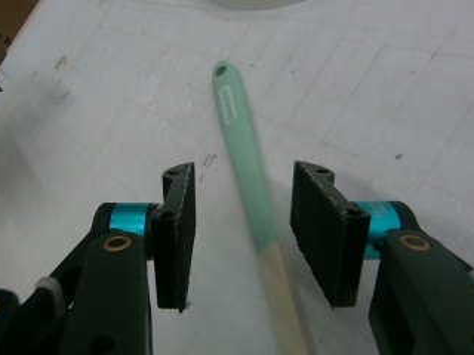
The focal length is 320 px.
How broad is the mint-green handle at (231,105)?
Around 14 millimeters.
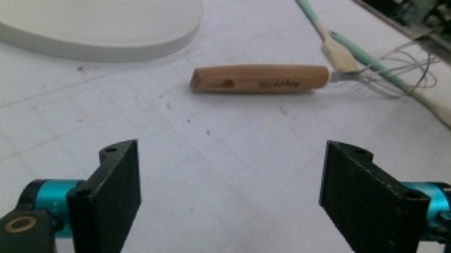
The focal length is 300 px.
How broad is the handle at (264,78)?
Around 19 millimeters.
